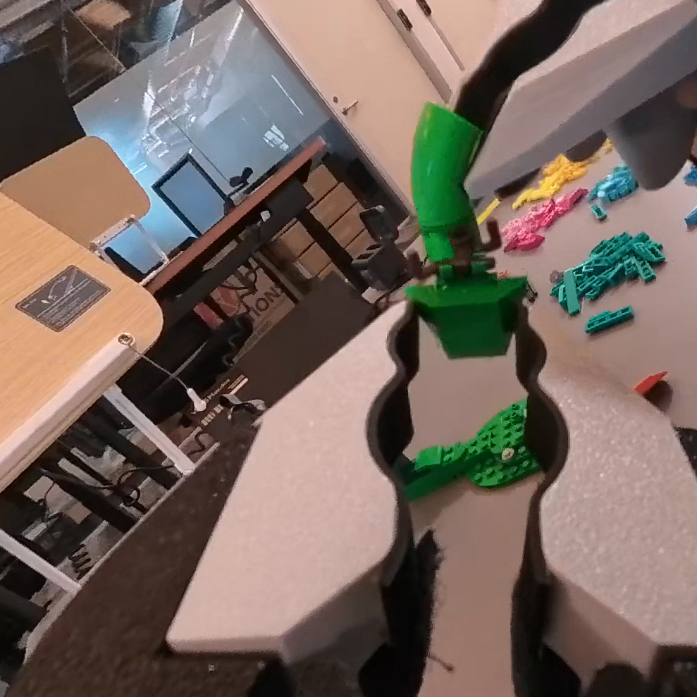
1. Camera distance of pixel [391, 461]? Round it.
11 centimeters, roughly.
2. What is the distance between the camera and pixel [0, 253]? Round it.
Roughly 59 centimeters from the viewpoint.
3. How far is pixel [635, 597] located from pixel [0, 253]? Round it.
Straight line: 63 centimeters.
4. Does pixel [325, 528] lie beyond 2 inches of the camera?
Yes.
